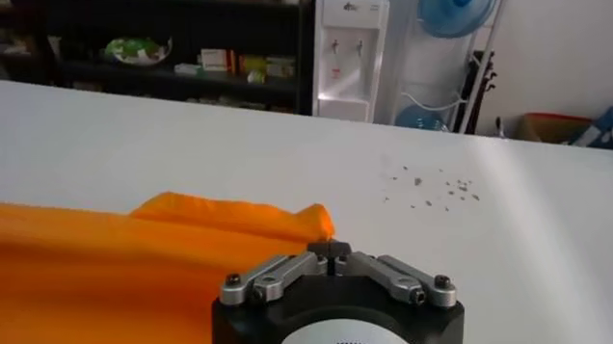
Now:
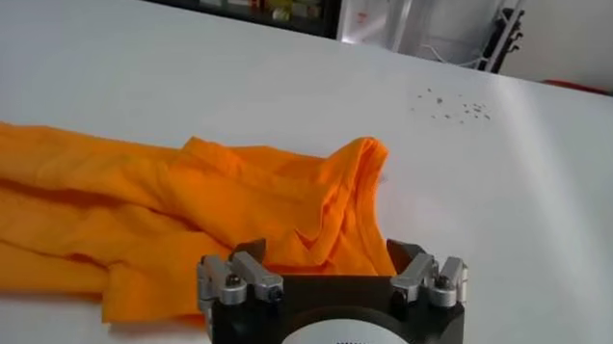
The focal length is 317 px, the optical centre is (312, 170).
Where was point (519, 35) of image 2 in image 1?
[494, 74]
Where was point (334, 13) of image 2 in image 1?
[309, 70]
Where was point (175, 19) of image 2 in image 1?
[121, 109]
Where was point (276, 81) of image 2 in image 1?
[224, 178]
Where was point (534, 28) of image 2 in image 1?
[506, 66]
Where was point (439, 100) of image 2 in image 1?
[418, 181]
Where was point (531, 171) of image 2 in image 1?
[543, 273]
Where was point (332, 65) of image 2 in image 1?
[292, 147]
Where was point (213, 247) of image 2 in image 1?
out of view
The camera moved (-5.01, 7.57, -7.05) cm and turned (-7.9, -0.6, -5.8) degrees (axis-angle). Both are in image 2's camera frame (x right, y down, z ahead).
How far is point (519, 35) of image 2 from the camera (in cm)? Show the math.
Same point in image 1: (494, 74)
Lens distortion: small
Corrected for the turn = (494, 74) rotated by (7.9, 0.6, 5.8) degrees = (519, 44)
Shift in y = 44 - 35 = 9 px, too small to triangulate
Estimated depth: about 146.5 cm
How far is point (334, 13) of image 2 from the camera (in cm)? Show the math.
Same point in image 1: (309, 70)
Lens distortion: small
Corrected for the turn = (309, 70) rotated by (7.9, 0.6, 5.8) degrees = (325, 20)
Shift in x = 325 - 334 = -9 px, too small to triangulate
Estimated depth: about 158.3 cm
